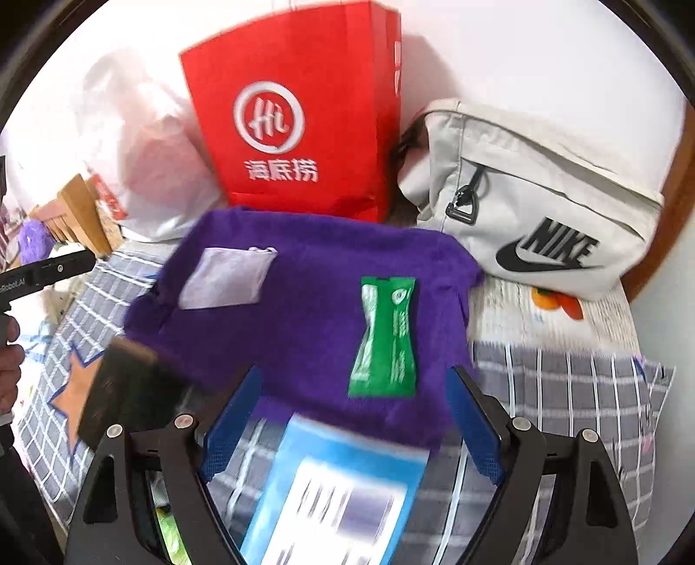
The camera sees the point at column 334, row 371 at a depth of 8.8 in.
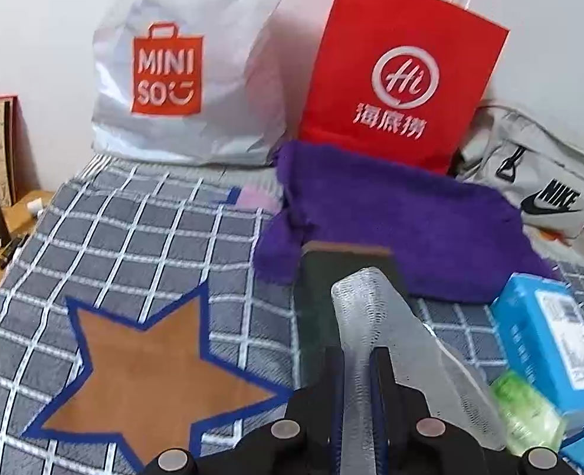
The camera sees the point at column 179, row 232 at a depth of 13.9 in.
